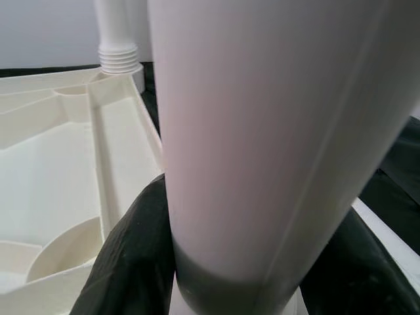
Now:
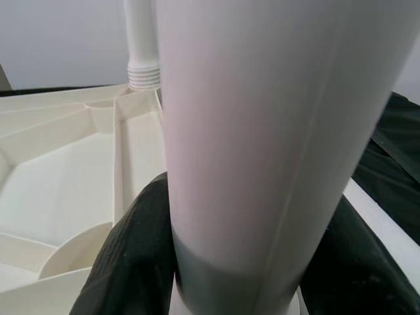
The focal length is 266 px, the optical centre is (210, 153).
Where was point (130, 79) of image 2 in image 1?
[102, 62]
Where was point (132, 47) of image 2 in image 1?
[103, 28]
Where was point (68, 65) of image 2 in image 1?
[25, 44]
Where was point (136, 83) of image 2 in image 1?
[109, 67]
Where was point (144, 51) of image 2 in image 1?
[116, 33]
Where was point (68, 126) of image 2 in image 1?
[37, 115]
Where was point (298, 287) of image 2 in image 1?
on the gripper
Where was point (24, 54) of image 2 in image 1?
out of view
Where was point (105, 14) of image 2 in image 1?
out of view
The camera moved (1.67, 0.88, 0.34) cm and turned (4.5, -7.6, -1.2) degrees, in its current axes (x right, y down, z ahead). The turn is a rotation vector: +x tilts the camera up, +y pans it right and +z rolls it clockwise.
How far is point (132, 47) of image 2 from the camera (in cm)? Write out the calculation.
In image 1: (103, 28)
Lens distortion: small
With the camera's turn undone = (103, 28) rotated by (-4.5, 7.6, 1.2) degrees = (147, 55)
Shift in x = 147 - 132 = 15 px
Pixels from centre = 147 - 210 = -63 px
Depth = (focal length · move right - pixels from centre · move ahead) / shift = (266 · 1.67 - (-63) · 0.34) / 15 = (444.22 - (-21.42)) / 15 = 465.64 / 15 = 31.0 cm
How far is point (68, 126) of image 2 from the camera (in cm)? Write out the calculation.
In image 1: (37, 115)
Lens distortion: small
With the camera's turn undone = (37, 115) rotated by (-4.5, 7.6, 1.2) degrees = (85, 135)
Shift in x = 85 - 68 = 17 px
Pixels from centre = 85 - 210 = -125 px
Depth = (focal length · move right - pixels from centre · move ahead) / shift = (266 · 1.67 - (-125) · 0.34) / 17 = (444.22 - (-42.5)) / 17 = 486.72 / 17 = 28.6 cm
